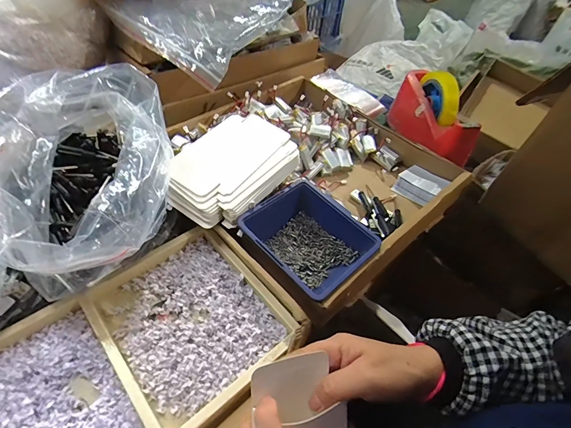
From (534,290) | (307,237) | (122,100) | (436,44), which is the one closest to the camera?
(122,100)

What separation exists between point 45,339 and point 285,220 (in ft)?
1.016

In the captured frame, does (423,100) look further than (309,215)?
Yes

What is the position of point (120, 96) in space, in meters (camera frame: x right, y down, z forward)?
(-0.194, -0.137, 0.387)

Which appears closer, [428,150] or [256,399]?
[256,399]

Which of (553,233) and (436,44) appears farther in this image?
(436,44)

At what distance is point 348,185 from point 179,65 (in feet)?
1.042

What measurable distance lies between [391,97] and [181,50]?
99.8 centimetres

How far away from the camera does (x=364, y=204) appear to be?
505mm

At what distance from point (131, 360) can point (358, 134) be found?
1.596ft

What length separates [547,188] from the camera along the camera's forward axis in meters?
0.639

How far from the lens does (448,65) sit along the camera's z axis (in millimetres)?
1346

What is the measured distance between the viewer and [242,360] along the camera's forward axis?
343mm

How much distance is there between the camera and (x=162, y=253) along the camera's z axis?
0.414 meters

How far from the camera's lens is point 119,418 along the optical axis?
300 mm

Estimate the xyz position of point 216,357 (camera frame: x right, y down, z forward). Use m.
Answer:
(-0.072, 0.149, 0.345)

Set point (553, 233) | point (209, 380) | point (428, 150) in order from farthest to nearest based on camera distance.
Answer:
point (553, 233) → point (428, 150) → point (209, 380)

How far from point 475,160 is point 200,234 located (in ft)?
3.020

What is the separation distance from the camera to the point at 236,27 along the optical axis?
1.756ft

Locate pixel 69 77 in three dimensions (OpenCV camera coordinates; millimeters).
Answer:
(-241, -152, 368)

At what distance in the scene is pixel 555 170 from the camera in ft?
2.056

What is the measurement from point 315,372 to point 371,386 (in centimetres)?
4.8

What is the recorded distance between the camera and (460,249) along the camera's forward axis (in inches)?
32.56
